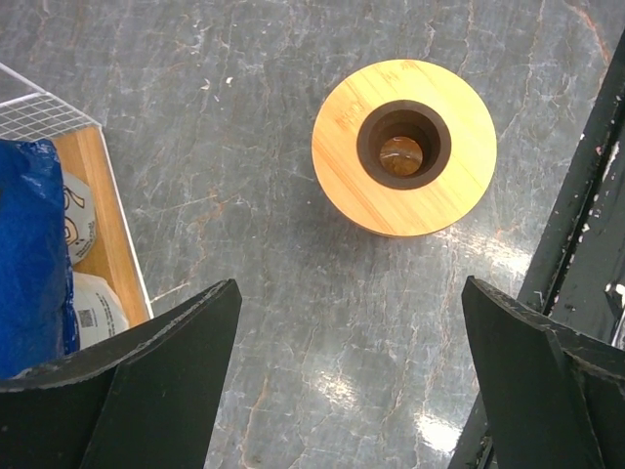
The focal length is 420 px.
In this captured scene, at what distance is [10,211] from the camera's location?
9.48 inches

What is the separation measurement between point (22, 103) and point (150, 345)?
0.38 m

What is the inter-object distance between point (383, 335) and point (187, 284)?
0.20m

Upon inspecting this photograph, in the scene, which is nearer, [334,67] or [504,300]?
[504,300]

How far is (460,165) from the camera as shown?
0.26m

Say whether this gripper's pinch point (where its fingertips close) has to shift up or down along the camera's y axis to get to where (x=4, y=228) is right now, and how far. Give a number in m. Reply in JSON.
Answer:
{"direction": "up", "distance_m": 0.022}

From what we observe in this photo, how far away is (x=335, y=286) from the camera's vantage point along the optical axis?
1.319 ft

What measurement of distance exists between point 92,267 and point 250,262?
0.15m

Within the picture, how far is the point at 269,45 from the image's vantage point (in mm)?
449

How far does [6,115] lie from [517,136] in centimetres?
46.9

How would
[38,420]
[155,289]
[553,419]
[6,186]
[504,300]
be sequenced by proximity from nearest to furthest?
[38,420] → [553,419] → [504,300] → [6,186] → [155,289]

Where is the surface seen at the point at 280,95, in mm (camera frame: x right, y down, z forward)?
(-31, -143, 439)

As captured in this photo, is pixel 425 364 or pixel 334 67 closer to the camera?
pixel 425 364

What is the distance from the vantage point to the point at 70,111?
0.41 m

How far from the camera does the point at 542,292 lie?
0.38 metres

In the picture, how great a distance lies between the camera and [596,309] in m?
0.36

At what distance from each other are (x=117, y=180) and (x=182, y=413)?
1.295 ft

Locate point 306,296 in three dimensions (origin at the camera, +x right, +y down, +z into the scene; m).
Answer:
(-0.005, 0.059, 0.404)

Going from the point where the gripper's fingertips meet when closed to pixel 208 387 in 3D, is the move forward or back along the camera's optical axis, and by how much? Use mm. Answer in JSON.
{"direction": "back", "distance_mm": 29}

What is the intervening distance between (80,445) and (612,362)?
0.09 m

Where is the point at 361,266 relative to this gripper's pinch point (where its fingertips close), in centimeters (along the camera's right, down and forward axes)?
(3.4, 1.1, 25.3)

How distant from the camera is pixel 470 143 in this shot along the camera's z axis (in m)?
0.26

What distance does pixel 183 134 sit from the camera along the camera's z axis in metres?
0.45

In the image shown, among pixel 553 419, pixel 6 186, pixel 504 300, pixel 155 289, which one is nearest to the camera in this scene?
pixel 553 419

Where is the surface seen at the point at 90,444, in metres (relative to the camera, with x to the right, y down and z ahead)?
(-0.034, 0.033, 0.069)

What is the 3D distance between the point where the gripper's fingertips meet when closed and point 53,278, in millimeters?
196
